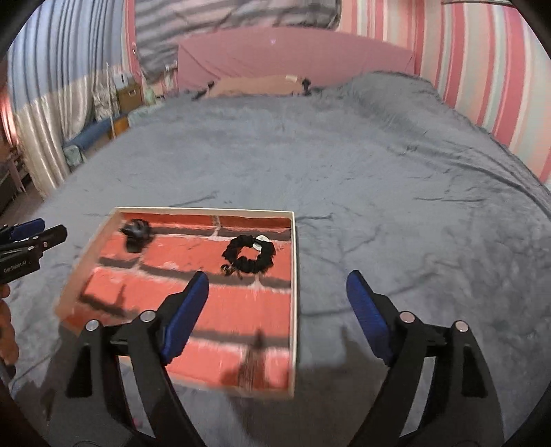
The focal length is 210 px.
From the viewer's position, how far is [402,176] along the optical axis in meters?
0.443

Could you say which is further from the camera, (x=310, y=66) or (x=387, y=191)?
(x=310, y=66)

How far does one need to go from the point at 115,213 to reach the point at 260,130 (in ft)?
1.675

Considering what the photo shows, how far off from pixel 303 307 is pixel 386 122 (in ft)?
2.632

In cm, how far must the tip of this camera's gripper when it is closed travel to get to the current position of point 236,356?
12.8

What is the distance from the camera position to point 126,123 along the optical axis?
1395 millimetres

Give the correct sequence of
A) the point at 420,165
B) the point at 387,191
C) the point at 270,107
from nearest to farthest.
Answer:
the point at 387,191
the point at 420,165
the point at 270,107

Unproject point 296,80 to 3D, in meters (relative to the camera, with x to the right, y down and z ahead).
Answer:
(0.156, -1.024, 1.327)

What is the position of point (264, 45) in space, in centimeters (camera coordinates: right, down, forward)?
(-8.3, -133.2, 122.7)

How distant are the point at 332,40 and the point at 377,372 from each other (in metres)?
1.854

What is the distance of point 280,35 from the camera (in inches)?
46.28

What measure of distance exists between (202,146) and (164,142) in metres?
0.181

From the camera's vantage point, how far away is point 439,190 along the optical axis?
36.9 centimetres

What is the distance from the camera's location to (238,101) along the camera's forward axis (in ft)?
3.344

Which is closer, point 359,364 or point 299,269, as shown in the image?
point 359,364

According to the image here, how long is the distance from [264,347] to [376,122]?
89.3 cm

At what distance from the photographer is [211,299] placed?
237 millimetres

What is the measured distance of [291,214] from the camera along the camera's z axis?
0.309 m

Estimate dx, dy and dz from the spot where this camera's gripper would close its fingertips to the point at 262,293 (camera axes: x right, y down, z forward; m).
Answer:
(-0.017, 0.054, 0.116)

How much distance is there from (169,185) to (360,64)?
1.631 m

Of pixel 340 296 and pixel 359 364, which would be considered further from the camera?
pixel 340 296

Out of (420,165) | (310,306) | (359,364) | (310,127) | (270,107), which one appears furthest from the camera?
(270,107)

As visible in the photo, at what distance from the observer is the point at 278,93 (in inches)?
47.82

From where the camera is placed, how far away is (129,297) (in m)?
0.226

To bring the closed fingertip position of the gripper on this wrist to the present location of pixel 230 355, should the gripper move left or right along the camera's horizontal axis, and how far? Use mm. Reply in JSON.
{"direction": "left", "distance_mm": 49}

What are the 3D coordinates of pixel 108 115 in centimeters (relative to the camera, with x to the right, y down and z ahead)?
(-147.7, -91.7, 128.4)

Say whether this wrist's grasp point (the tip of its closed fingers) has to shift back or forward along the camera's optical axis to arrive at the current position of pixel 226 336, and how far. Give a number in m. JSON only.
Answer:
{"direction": "forward", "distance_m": 0.074}
